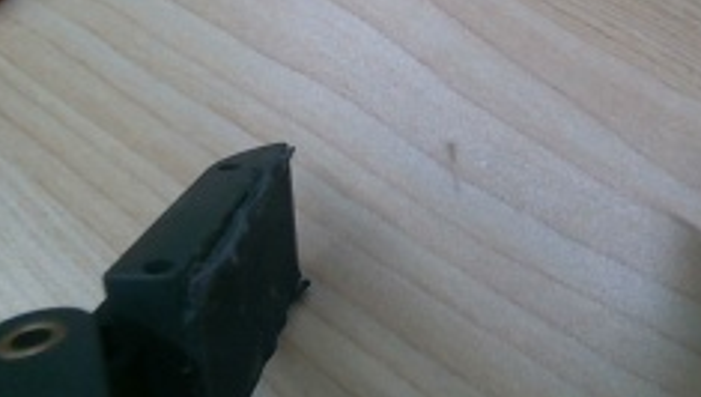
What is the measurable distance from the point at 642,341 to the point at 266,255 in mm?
59

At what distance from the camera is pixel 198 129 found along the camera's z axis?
125 millimetres

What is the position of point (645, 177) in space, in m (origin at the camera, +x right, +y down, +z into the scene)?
(0.052, -0.003, 0.108)

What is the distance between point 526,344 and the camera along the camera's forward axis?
0.100m

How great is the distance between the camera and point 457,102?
0.119 m

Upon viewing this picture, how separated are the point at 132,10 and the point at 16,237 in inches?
1.96

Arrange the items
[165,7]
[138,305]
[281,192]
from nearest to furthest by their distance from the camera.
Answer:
[138,305] < [281,192] < [165,7]

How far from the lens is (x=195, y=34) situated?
13.4cm

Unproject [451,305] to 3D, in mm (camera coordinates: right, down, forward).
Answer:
(16, 17, 104)

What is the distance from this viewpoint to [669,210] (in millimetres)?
104

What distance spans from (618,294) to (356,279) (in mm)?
42

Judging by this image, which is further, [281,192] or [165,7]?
[165,7]

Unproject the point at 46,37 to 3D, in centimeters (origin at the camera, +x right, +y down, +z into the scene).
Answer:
(-6.0, -3.3, 13.8)

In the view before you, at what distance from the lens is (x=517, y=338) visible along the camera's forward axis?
0.100 metres

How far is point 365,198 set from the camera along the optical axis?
0.374 feet

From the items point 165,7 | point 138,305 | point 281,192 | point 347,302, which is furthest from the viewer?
point 165,7

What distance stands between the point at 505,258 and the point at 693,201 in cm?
3.4

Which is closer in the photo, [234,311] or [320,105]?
[234,311]

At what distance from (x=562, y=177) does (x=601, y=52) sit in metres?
0.029

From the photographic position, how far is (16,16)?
14.2cm

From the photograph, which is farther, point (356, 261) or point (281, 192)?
point (356, 261)

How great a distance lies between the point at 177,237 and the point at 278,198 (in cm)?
1.8

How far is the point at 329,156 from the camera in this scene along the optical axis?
0.388ft
